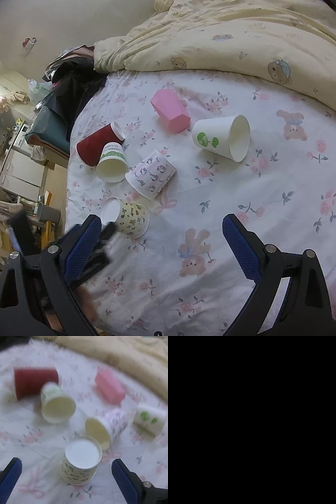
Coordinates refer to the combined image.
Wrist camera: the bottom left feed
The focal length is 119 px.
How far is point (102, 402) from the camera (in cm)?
31.5
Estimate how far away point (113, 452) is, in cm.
23.1
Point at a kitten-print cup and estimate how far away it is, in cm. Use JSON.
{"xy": [106, 427], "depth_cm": 19.1}
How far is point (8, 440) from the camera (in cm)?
23.2
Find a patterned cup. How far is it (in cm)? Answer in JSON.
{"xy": [80, 462], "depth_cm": 15.1}
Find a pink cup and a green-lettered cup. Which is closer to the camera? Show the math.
Pink cup: at (110, 388), depth: about 29.6 cm
Green-lettered cup: at (56, 405), depth: about 23.0 cm
Compare the depths: 23.0 < 29.6
Answer: green-lettered cup
